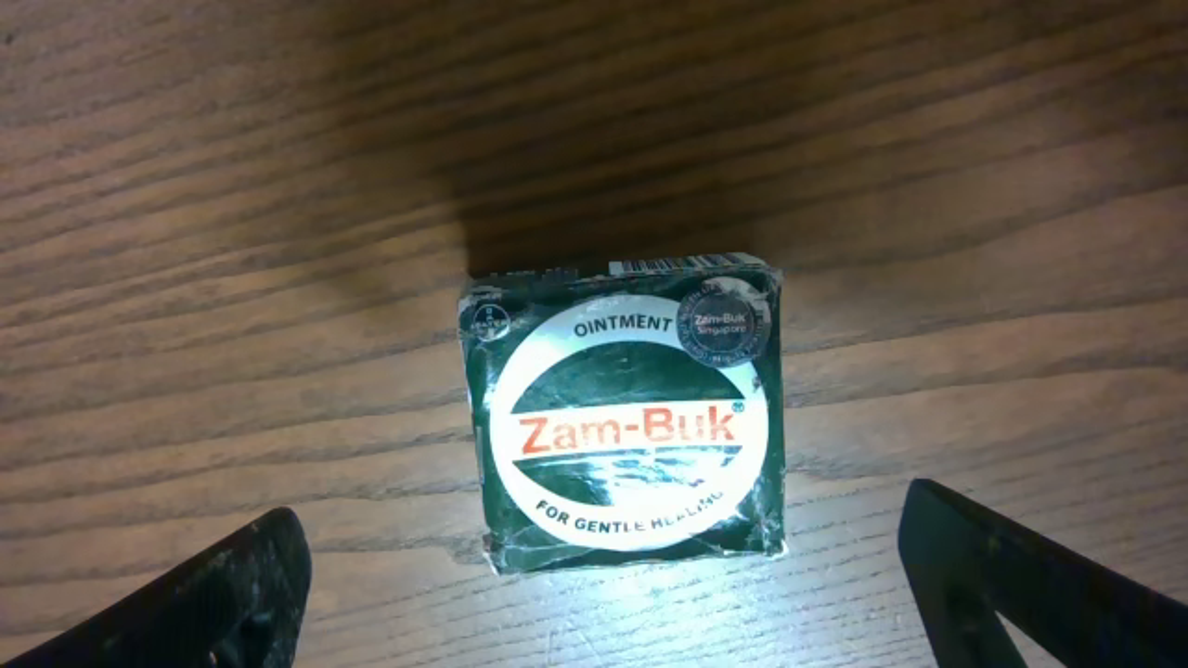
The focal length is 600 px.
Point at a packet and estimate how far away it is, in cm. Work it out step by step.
Location: (620, 359)
Edge pixels: (474, 423), (781, 401)
Span in pixels = √((781 - 474)² + (423 - 401)²) = 308 px
Actual span ≈ 6.1 cm
Depth = focal length × actual span / span in pixels = 600 × 6.1 / 308 = 11.9 cm
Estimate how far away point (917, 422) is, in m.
0.14
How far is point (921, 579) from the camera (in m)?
0.09
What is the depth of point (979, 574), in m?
0.08
